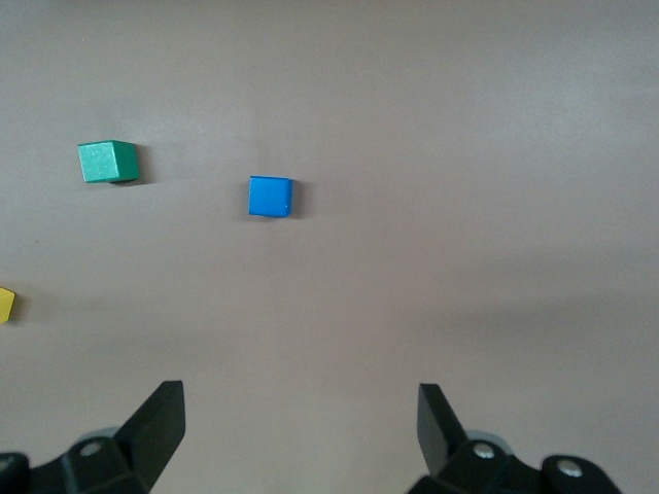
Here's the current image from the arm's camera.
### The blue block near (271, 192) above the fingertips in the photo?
Yes.

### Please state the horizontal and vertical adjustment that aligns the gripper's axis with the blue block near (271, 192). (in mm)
It's 63 mm left and 90 mm up.

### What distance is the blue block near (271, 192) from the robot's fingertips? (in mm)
370 mm in a straight line.

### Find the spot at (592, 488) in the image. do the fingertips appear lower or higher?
The fingertips are higher in the image.

